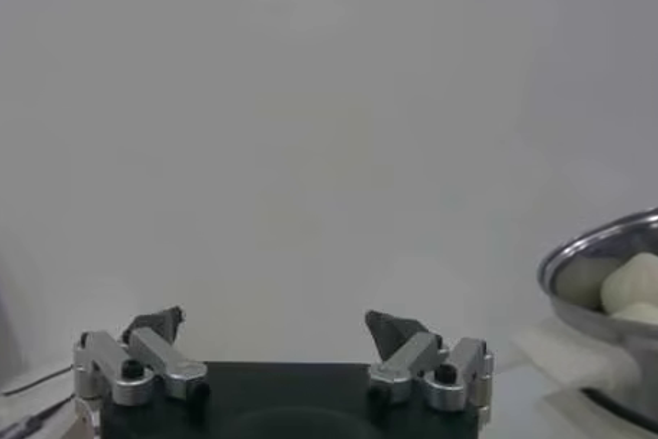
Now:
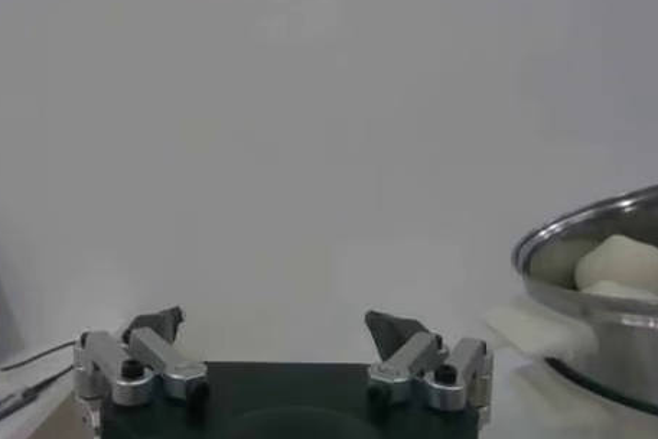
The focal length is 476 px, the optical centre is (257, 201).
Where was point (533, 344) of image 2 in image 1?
[569, 373]
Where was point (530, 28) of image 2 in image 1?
[542, 39]
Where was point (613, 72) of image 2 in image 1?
[629, 84]
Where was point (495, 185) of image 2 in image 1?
[510, 199]
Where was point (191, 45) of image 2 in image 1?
[197, 59]
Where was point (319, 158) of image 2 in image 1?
[329, 173]
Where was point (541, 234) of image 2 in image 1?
[566, 251]
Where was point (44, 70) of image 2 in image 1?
[47, 85]
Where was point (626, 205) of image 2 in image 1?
[654, 221]
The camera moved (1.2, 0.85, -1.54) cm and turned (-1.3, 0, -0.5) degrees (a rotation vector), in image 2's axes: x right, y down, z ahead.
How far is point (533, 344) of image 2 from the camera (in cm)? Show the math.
In image 1: (569, 373)
Lens distortion: small
Without the rotation = (569, 373) rotated by (1.3, 0, 0.5) degrees = (565, 364)
Parallax in x = 565 - 533 = 32 px
Pixels from centre = 565 - 257 = 308 px
Depth = (focal length * move right - pixels from centre * move ahead) / parallax = (476 * 1.2 - 308 * (-1.54)) / 32 = (571.2 - (-474.32)) / 32 = 1045.52 / 32 = 32.7 cm
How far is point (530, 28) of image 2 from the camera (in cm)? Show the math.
In image 1: (542, 39)
Lens distortion: small
Without the rotation = (542, 39) rotated by (1.3, 0, 0.5) degrees = (546, 29)
Parallax in x = 546 - 530 = 16 px
Pixels from centre = 546 - 257 = 289 px
Depth = (focal length * move right - pixels from centre * move ahead) / parallax = (476 * 1.2 - 289 * (-1.54)) / 16 = (571.2 - (-445.06)) / 16 = 1016.26 / 16 = 63.5 cm
